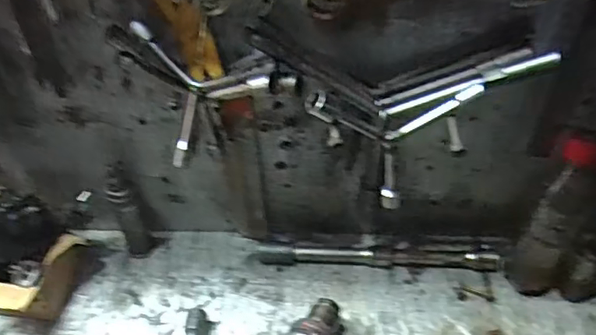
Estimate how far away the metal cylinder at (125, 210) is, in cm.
61.6
